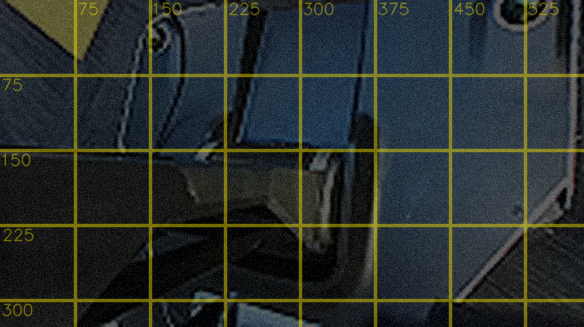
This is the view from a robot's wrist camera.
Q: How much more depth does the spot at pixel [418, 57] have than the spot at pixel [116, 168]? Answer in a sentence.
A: In this image, the spot at pixel [418, 57] is behind the spot at pixel [116, 168] by roughly 273 millimetres.
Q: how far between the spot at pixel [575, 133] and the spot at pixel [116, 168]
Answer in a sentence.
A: A straight line from the spot at pixel [575, 133] to the spot at pixel [116, 168] would be 430 millimetres long.
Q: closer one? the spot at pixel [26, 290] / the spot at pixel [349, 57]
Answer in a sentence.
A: Out of the spot at pixel [26, 290] and the spot at pixel [349, 57], closest to the camera is the spot at pixel [26, 290].
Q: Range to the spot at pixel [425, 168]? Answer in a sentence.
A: The camera is separated from the spot at pixel [425, 168] by 371 millimetres.
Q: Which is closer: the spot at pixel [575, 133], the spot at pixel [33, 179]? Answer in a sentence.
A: Between the spot at pixel [575, 133] and the spot at pixel [33, 179], the one closer to the camera is the spot at pixel [33, 179].
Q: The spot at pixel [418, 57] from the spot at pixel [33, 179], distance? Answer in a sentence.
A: As the crow flies, the spot at pixel [418, 57] to the spot at pixel [33, 179] is 417 millimetres.
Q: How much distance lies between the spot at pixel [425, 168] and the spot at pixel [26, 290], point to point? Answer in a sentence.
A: The distance from the spot at pixel [425, 168] to the spot at pixel [26, 290] is 378 millimetres.
